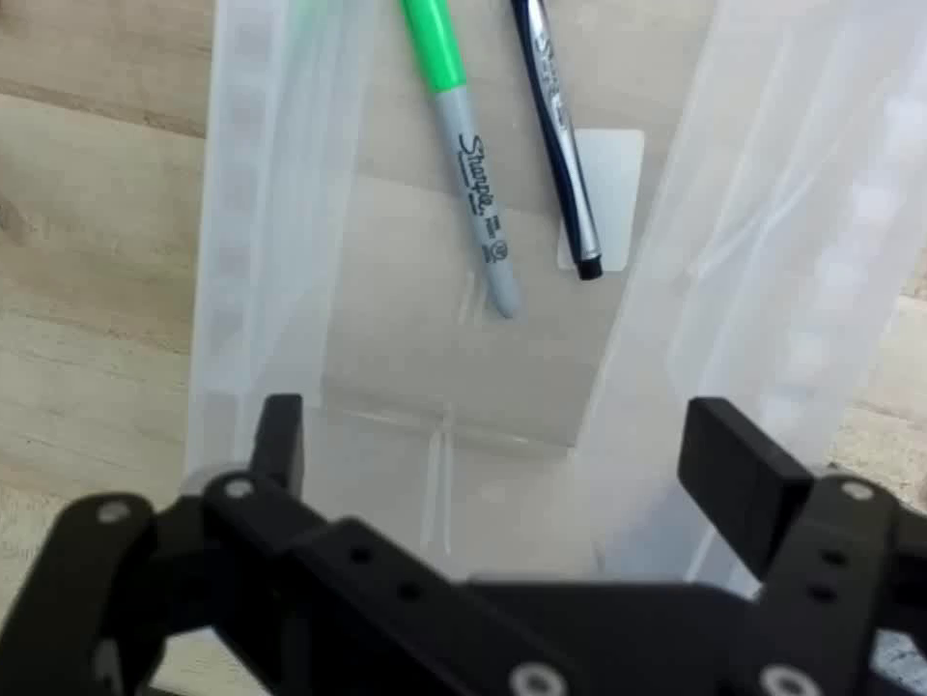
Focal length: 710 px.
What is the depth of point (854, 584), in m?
0.088
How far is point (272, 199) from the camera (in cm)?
15.9
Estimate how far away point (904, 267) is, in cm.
14.5
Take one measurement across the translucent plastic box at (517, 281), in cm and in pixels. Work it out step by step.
True size ≈ 14.9 cm
Edge pixels: (199, 272), (895, 293)
Apparent size = √((895 − 199)² + (293 − 272)²) = 696 px
